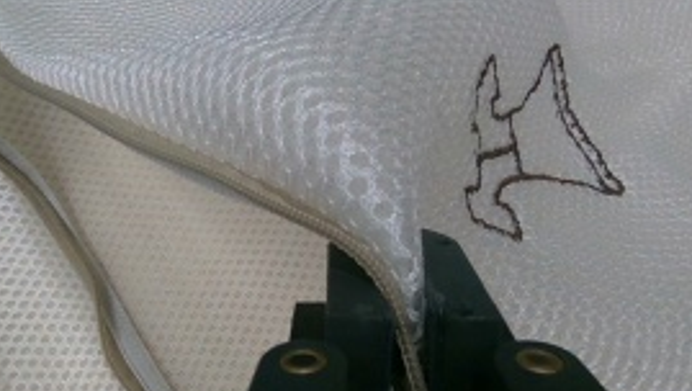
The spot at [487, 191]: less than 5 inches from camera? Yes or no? no
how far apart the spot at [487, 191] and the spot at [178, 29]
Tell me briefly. 6 inches
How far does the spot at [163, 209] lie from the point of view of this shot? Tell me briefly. 8 inches.
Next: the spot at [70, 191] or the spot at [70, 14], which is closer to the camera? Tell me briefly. The spot at [70, 191], by the look of it.
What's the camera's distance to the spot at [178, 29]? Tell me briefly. Looks like 9 inches.
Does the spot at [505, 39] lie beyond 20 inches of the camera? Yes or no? no
